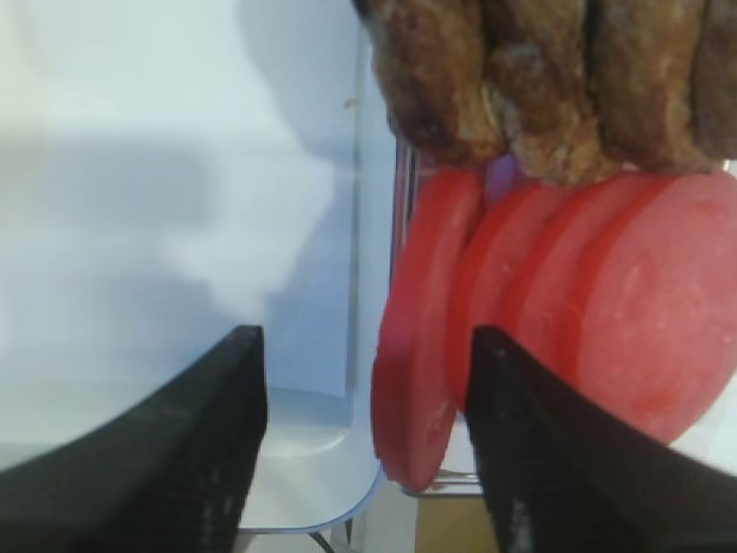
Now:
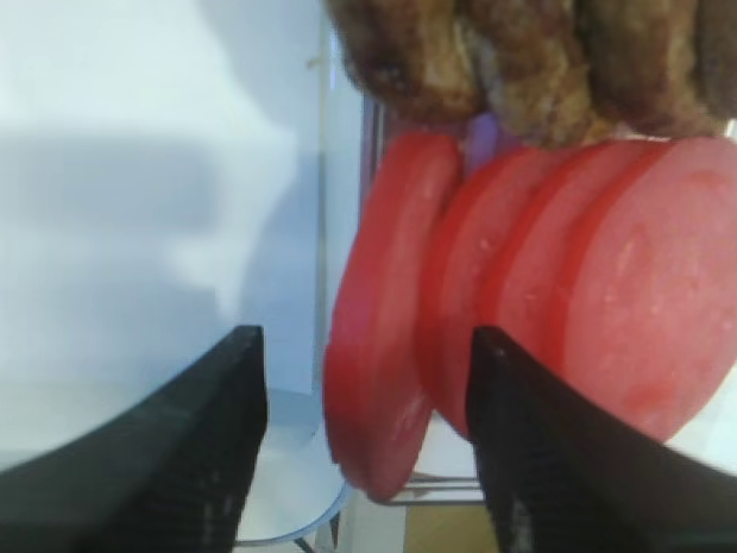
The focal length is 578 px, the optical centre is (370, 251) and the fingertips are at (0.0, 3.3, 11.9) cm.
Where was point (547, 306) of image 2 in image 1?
[562, 321]
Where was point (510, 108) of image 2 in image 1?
[530, 156]
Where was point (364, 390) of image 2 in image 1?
[406, 394]
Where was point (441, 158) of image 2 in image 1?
[467, 194]
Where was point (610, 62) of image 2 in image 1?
[616, 114]
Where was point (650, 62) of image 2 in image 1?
[652, 118]
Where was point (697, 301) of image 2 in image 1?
[698, 317]
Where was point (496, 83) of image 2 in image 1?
[518, 136]
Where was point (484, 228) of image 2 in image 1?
[506, 254]
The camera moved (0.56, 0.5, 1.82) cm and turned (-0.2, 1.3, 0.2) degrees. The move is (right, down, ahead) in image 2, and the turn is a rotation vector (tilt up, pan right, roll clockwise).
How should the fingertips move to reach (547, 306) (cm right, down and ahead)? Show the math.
Match in image 1: (562, 321)
Lens distortion: small
Corrected for the turn = (562, 321) rotated by (0.2, -1.3, -0.2) degrees = (548, 318)
Parallax in y = 318 - 306 = 12 px
Pixels from centre = 318 - 251 = 67 px
Depth = (focal length · move down - pixels from centre · move ahead) / parallax = (578 · 0.5 - 67 · 1.82) / 12 = (289 - 121.94) / 12 = 167.06 / 12 = 13.9 cm
Right of the camera = (x - centre x) · depth / focal length = (547 - 370) · 13.9 / 578 = 4.3 cm
Down from the camera = (y - centre y) · depth / focal length = (306 - 251) · 13.9 / 578 = 1.3 cm
Offset = (right, down, depth) - fingertips = (4.3, 1.3, 13.9) - (0.0, 3.3, 11.9) = (4.3, -2.0, 2.0) cm
If I closed now, would that point be between the fingertips? no
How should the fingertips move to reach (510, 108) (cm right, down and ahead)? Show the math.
Match in image 1: (530, 156)
Lens distortion: small
Corrected for the turn = (530, 156) rotated by (0.2, -1.3, -0.2) degrees = (516, 154)
Parallax in y = 154 - 108 = 46 px
Pixels from centre = 154 - 251 = -97 px
Depth = (focal length · move down - pixels from centre · move ahead) / parallax = (578 · 0.5 - (-97) · 1.82) / 46 = (289 - (-176.54)) / 46 = 465.54 / 46 = 10.1 cm
Right of the camera = (x - centre x) · depth / focal length = (510 - 370) · 10.1 / 578 = 2.4 cm
Down from the camera = (y - centre y) · depth / focal length = (108 - 251) · 10.1 / 578 = -2.5 cm
Offset = (right, down, depth) - fingertips = (2.4, -2.5, 10.1) - (0.0, 3.3, 11.9) = (2.4, -5.8, -1.8) cm
If I closed now, would that point be between the fingertips? no
